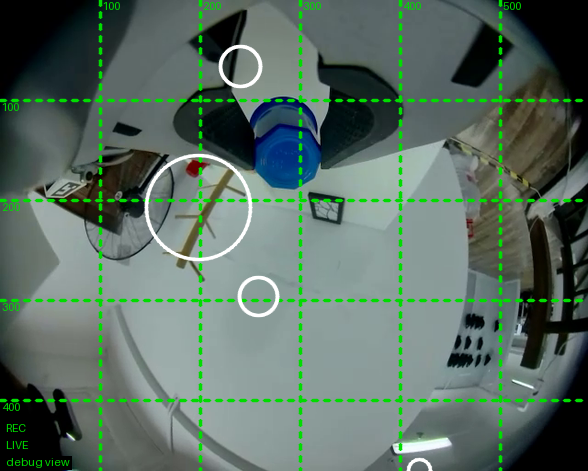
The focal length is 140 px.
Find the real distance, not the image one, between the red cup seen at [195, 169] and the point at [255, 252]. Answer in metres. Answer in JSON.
{"result_m": 0.395}

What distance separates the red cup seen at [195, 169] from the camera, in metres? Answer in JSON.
{"result_m": 0.409}

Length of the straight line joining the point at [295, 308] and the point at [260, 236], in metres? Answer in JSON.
{"result_m": 0.322}

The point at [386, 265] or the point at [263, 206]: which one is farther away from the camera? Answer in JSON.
{"result": "point at [263, 206]"}

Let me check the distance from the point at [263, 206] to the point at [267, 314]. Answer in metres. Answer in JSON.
{"result_m": 0.467}

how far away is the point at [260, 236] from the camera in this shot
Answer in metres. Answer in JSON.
{"result_m": 0.594}

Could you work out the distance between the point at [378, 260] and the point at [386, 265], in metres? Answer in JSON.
{"result_m": 0.031}

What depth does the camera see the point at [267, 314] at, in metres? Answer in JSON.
{"result_m": 0.471}

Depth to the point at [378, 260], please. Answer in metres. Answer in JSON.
{"result_m": 0.434}

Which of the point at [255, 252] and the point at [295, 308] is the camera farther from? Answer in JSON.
{"result": "point at [255, 252]"}

